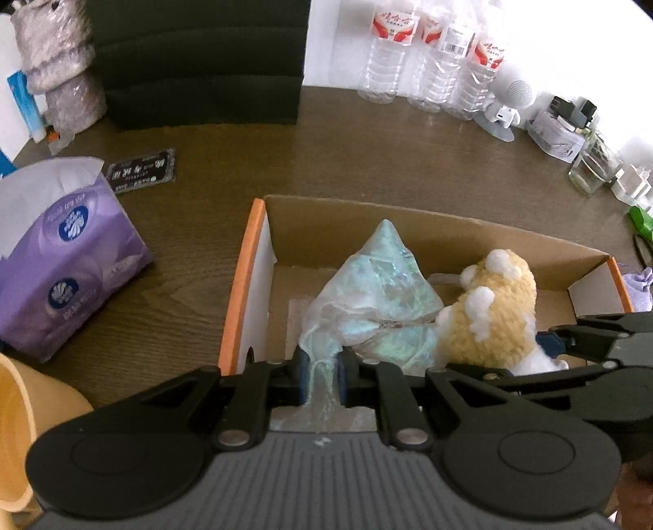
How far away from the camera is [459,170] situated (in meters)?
0.336

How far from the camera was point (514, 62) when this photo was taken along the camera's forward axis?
33.3 cm

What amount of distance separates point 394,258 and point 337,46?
1.213ft

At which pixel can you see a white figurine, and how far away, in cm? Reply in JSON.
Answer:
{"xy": [510, 102], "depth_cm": 36.2}

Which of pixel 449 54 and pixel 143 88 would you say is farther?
pixel 449 54

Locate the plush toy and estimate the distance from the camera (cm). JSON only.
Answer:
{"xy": [490, 318], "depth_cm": 15.6}

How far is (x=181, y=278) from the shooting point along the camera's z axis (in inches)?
8.60

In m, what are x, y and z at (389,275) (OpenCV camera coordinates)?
(0.035, 0.000, 0.165)

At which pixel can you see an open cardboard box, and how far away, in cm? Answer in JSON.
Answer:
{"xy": [429, 239], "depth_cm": 20.2}

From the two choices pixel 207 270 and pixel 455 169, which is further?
pixel 455 169

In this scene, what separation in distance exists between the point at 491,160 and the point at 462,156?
2.15 inches

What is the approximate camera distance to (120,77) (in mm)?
243

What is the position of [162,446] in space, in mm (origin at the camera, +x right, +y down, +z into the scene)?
(-34, 37, 51)

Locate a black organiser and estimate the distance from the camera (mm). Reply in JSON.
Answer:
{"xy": [196, 61], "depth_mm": 248}

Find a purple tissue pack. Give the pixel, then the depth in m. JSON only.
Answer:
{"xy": [61, 261], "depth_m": 0.139}

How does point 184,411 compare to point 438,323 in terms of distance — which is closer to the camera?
point 184,411

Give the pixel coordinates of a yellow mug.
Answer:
(25, 428)

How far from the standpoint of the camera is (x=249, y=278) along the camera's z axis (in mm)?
150

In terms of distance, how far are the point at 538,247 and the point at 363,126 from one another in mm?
257

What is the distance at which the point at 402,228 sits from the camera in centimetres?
19.5

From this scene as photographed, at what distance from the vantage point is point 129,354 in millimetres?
183

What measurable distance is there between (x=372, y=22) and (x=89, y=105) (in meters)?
0.409

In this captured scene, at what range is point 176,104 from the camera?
0.956 ft
